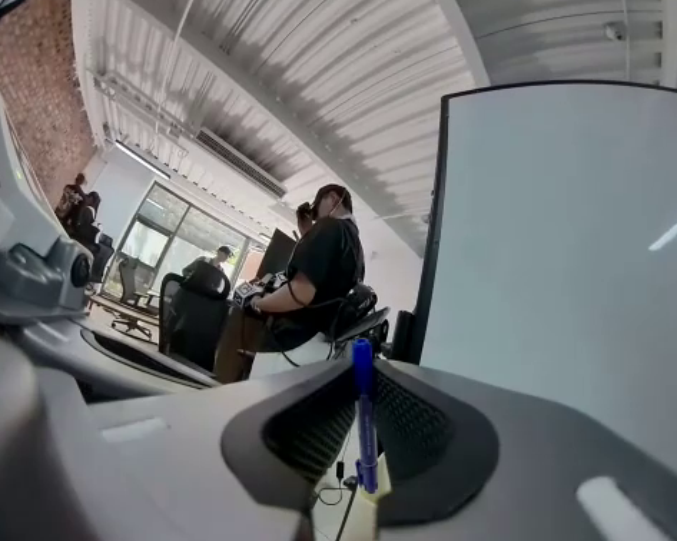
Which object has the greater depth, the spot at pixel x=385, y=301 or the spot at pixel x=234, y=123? spot at pixel x=385, y=301
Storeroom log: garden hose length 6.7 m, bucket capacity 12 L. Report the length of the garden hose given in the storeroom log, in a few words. 6.7 m
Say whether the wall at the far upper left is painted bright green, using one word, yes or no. No
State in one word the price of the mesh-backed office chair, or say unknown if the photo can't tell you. Unknown
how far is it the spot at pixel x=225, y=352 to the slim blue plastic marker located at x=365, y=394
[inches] 60.1
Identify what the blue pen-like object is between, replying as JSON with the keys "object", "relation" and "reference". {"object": "blue pen-like object", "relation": "between", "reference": "gripper fingers"}
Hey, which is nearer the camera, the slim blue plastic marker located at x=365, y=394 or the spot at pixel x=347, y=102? slim blue plastic marker located at x=365, y=394
